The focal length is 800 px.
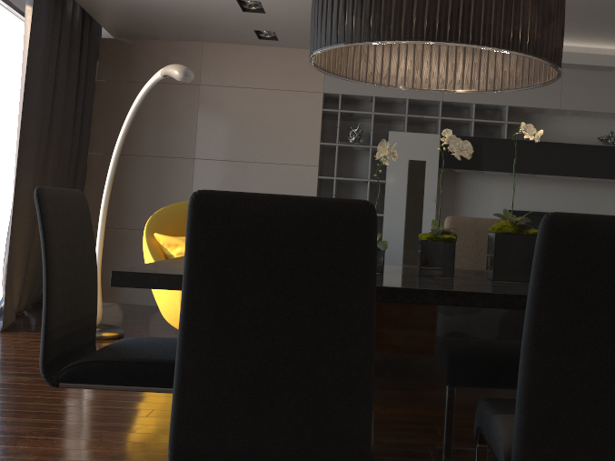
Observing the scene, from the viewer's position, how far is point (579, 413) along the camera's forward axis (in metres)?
1.60

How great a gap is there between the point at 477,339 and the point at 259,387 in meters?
1.03

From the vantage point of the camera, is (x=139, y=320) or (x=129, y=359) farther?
(x=139, y=320)

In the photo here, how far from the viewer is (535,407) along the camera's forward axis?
161 cm

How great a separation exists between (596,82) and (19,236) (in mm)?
5202

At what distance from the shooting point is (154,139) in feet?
25.4

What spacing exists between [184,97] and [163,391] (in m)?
5.60

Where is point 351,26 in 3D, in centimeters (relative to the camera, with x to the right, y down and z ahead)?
(12, -57, 222)

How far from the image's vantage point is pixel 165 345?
8.57 feet

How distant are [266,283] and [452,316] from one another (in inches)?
39.9

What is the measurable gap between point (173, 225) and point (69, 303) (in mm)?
3449

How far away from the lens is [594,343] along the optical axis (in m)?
1.59

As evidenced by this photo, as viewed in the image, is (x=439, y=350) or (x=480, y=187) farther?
(x=480, y=187)

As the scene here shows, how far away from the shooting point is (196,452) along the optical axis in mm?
1662

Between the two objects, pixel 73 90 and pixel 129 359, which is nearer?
pixel 129 359

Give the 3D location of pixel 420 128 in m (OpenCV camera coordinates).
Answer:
(1.12, -1.01, 7.84)

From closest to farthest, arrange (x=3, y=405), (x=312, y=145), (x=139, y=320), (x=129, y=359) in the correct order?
(x=129, y=359) → (x=3, y=405) → (x=139, y=320) → (x=312, y=145)

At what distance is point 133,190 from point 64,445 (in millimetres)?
4773

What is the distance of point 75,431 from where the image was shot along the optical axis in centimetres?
342

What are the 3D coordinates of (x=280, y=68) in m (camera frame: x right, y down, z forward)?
(-0.25, -1.53, 7.57)

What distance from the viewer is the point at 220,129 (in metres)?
7.62

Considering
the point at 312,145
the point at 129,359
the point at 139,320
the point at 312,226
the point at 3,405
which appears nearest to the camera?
the point at 312,226

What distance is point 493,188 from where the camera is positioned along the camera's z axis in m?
7.82
